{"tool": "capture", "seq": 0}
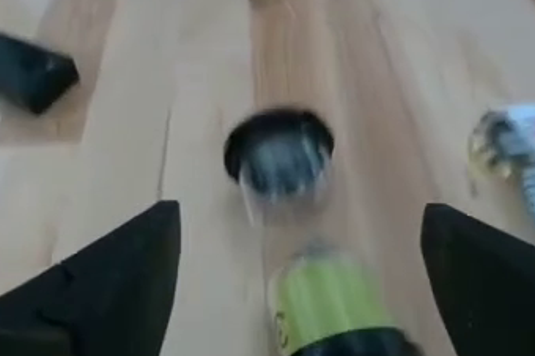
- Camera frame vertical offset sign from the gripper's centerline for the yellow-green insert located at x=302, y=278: down
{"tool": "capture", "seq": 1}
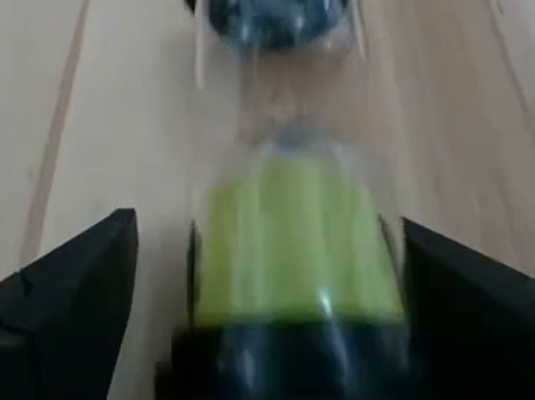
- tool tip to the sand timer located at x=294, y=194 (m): 0.026
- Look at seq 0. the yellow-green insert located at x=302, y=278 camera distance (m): 0.162
